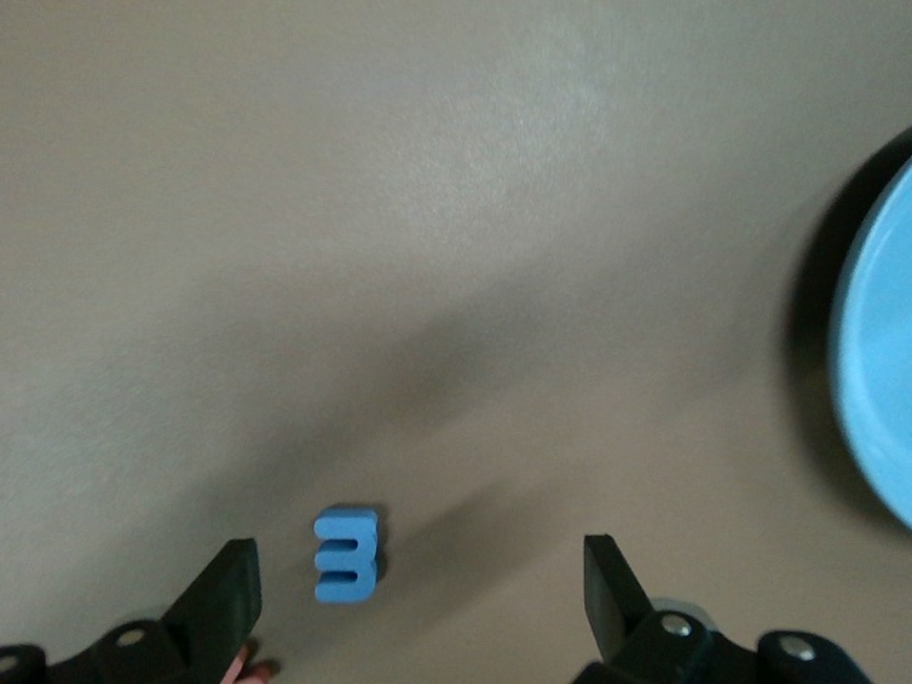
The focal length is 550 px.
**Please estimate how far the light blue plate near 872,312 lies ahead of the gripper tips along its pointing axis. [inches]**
2.5

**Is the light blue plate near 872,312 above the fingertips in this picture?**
yes

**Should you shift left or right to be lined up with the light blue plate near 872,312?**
right

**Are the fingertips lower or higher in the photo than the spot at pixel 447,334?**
lower

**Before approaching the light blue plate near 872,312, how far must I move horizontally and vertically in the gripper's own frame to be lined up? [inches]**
7.1 right, 2.6 up

